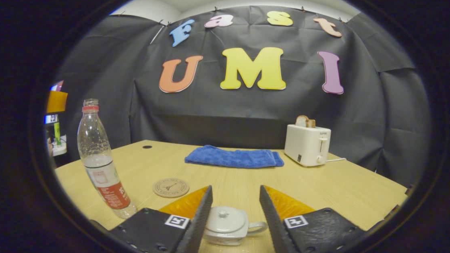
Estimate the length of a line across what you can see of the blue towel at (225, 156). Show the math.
True size ≈ 37.8 cm
Opposite edges: (190, 153), (283, 161)
Size in the image = √((283 - 190)² + (161 - 153)²) = 93 px
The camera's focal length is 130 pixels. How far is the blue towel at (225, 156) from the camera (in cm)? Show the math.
Distance from the camera = focal length × true size / size in the image = 130 × 37.8 / 93 = 52.8 cm
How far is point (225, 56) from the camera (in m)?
0.693
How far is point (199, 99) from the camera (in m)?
0.763
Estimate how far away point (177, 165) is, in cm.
43.8
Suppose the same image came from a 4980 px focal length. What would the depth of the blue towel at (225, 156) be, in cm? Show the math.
Distance from the camera = focal length × true size / size in the image = 4980 × 37.8 / 93 = 2024.1 cm
